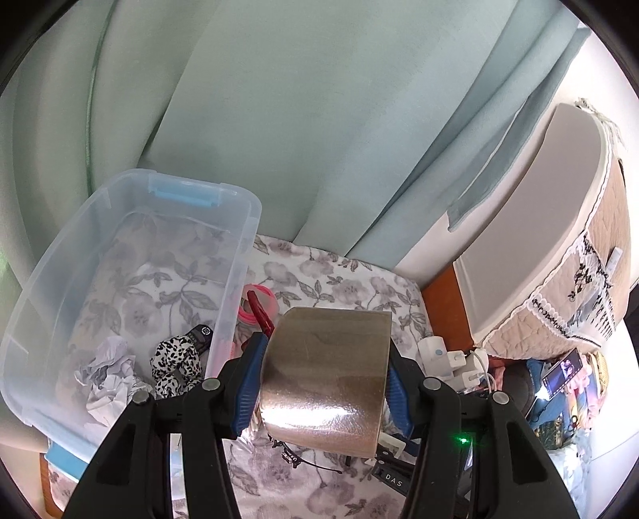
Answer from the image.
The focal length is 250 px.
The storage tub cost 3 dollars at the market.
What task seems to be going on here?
Someone or something seems to be picking up items from a cluttered table, perhaps to tidy them into a container.
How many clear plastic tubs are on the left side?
Just one
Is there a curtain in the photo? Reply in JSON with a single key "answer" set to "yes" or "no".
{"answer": "yes"}
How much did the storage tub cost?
The storage tub cost 3 dollars.
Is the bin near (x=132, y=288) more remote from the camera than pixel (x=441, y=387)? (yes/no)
Yes
